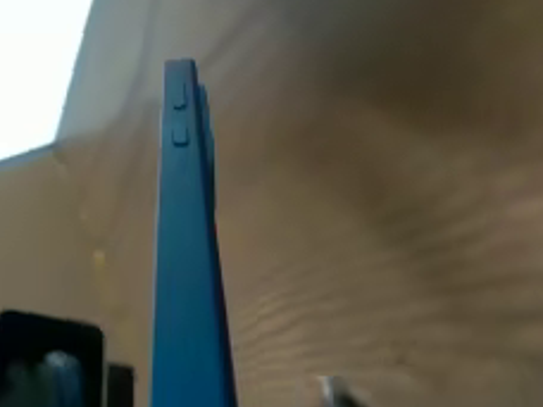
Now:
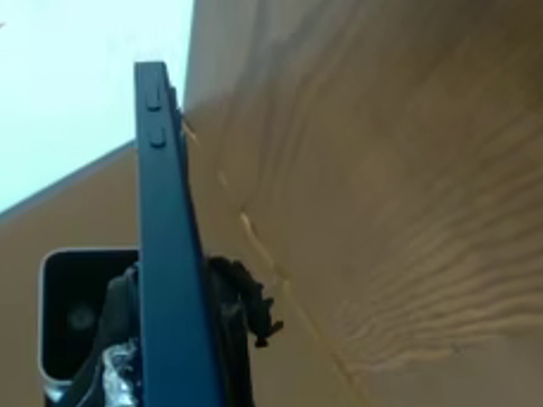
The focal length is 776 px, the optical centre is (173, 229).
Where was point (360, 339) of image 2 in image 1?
hidden
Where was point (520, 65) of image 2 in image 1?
[361, 162]
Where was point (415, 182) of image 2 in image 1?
[260, 249]
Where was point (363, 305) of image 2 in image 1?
hidden
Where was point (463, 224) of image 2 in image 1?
[297, 295]
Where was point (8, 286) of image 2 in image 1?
out of view
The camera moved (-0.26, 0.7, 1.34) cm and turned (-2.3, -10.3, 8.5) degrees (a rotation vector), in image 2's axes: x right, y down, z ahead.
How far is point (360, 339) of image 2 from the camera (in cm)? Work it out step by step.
Match in image 1: hidden, so can't triangulate
Estimated depth: about 73.0 cm
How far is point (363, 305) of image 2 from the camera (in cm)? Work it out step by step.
Match in image 1: hidden, so can't triangulate
Estimated depth: about 67.4 cm
